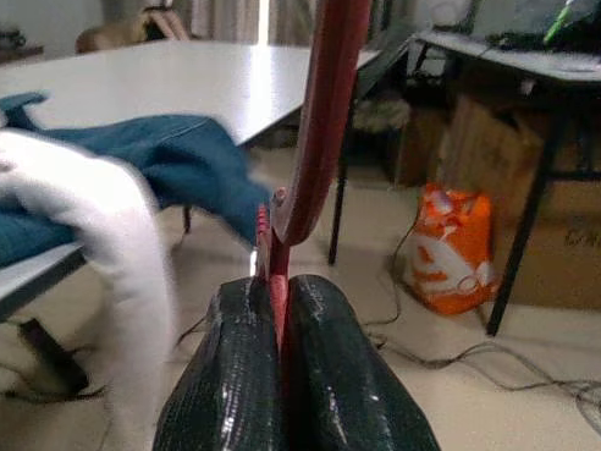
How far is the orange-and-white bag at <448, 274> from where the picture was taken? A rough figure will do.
approx. 1.28 metres
